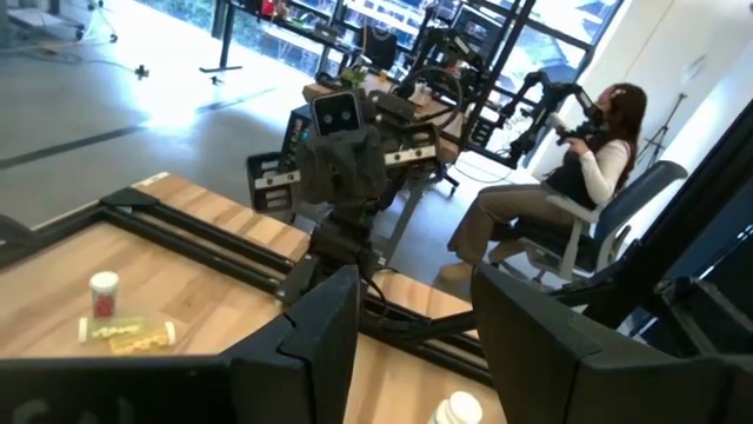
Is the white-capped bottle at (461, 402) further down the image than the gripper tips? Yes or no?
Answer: Yes
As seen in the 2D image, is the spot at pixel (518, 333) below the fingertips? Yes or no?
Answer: Yes
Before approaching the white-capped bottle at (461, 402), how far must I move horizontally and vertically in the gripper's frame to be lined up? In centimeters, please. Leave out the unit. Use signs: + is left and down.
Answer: [-8.2, 29.2]
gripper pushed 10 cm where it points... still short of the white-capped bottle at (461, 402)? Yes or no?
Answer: Yes
